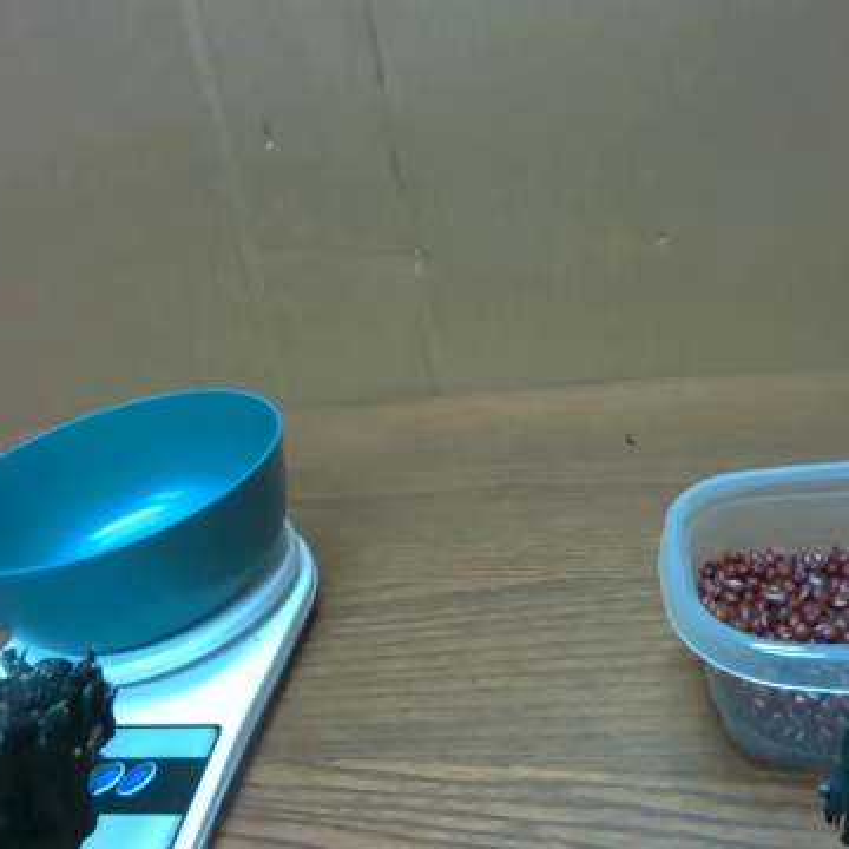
The gripper backs away from the teal-blue bowl at (130, 482) by moving to the right.
The vertical direction in the picture that takes the white scale at (199, 682) to the teal-blue bowl at (130, 482) is up.
To be horizontally centred in the photo, the white scale at (199, 682) would need to move right.
